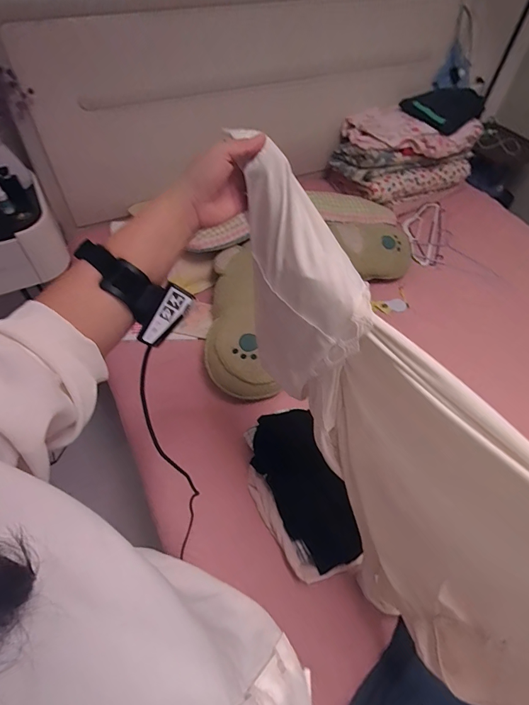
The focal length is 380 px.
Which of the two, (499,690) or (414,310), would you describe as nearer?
(499,690)

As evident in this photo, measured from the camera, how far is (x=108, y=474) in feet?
2.412

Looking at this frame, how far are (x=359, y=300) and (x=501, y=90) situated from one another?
7.384 ft

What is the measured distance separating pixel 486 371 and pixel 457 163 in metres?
0.871

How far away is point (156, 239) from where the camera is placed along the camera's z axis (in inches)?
15.94

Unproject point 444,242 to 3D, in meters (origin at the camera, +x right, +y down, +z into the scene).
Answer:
(0.713, -0.438, 1.512)

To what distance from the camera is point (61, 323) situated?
338 millimetres

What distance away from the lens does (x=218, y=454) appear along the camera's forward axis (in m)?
0.924

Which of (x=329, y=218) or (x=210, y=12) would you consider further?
(x=329, y=218)

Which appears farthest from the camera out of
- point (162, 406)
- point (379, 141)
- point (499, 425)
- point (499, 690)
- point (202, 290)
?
point (379, 141)

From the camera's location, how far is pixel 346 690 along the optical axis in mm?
703

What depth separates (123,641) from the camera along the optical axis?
0.665 ft

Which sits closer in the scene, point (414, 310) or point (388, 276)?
point (388, 276)

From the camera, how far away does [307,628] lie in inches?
29.54

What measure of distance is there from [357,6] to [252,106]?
47.3cm

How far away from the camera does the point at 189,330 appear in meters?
1.200

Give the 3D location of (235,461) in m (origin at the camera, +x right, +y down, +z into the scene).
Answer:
(-0.070, 0.262, 0.915)

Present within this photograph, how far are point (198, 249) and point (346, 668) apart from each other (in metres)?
1.112

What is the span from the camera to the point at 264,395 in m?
1.049

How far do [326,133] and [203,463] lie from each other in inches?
62.37

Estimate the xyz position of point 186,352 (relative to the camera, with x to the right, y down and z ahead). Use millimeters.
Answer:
(-227, -1, 1113)

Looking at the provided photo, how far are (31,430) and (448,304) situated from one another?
59.19 inches

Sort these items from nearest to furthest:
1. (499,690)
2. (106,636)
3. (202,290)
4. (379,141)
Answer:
(106,636)
(499,690)
(202,290)
(379,141)
